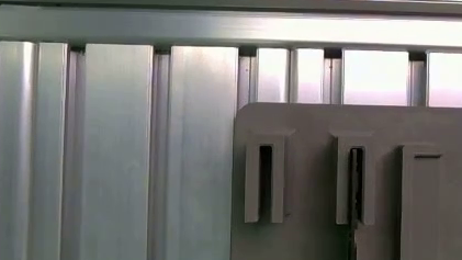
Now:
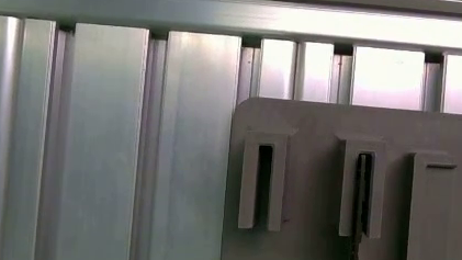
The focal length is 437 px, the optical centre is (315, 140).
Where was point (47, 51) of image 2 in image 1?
[61, 70]
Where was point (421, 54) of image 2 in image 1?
[405, 53]
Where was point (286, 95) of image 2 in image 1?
[283, 99]
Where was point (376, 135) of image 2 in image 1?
[367, 131]
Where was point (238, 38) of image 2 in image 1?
[235, 49]
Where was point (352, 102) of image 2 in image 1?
[344, 102]
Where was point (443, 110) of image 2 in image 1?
[428, 104]
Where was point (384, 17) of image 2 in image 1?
[369, 21]
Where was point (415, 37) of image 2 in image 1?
[399, 38]
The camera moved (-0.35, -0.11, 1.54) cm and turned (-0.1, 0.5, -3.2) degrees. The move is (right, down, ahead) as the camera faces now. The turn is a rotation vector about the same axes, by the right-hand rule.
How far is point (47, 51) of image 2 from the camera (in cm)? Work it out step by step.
Match in image 1: (61, 70)
Lens distortion: small
Corrected for the turn = (61, 70) rotated by (0.1, -0.5, 3.2) degrees = (60, 55)
Parallax in x = 60 - 47 = 13 px
Pixels from centre = 60 - 315 = -255 px
Depth = (focal length × move right - pixels from centre × move ahead) / parallax = (437 × (-0.35) - (-255) × 1.54) / 13 = (-152.95 - (-392.7)) / 13 = 239.75 / 13 = 18.4 cm
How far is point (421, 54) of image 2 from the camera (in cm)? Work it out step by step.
Match in image 1: (405, 53)
Lens distortion: small
Corrected for the turn = (405, 53) rotated by (0.1, -0.5, 3.2) degrees = (406, 57)
Parallax in x = 406 - 421 = -15 px
Pixels from centre = 406 - 315 = 91 px
Depth = (focal length × move right - pixels from centre × move ahead) / parallax = (437 × (-0.35) - 91 × 1.54) / (-15) = (-152.95 - 140.14) / (-15) = -293.09 / (-15) = 19.5 cm
